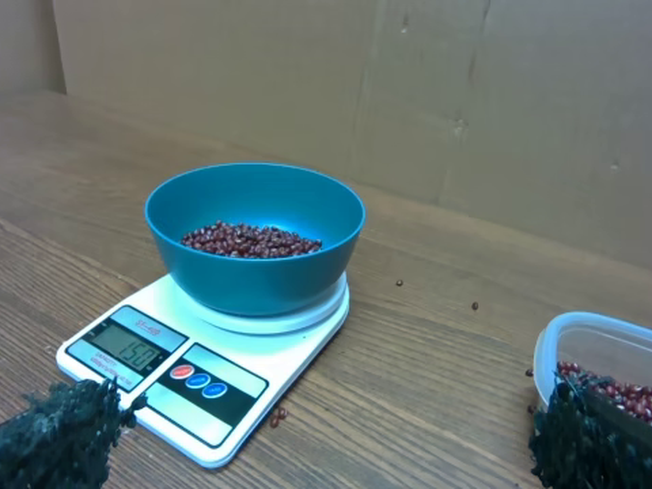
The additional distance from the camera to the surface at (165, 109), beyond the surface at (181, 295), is 48.4 cm.
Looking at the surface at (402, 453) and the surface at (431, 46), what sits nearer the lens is the surface at (402, 453).
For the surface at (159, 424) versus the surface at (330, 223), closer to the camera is the surface at (159, 424).
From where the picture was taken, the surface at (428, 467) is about 27.9 cm away.
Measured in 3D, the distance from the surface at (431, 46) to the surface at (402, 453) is 48.6 cm.
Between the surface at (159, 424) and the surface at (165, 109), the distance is 68.7 cm.
